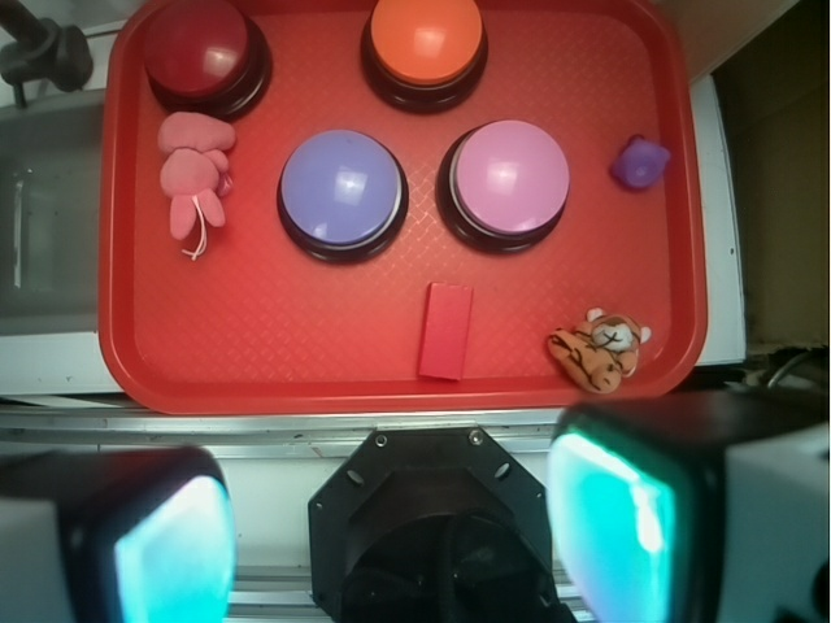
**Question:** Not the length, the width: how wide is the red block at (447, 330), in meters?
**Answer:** Roughly 0.03 m.

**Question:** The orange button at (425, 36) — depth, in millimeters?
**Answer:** I'd estimate 263 mm.

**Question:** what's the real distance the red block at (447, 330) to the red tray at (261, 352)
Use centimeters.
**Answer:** Estimated: 12 cm.

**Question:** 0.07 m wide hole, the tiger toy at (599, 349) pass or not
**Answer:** yes

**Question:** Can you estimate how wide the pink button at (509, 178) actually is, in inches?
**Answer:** Best guess: 3 in.

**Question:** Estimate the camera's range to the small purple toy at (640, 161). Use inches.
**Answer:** It's about 11 in away.

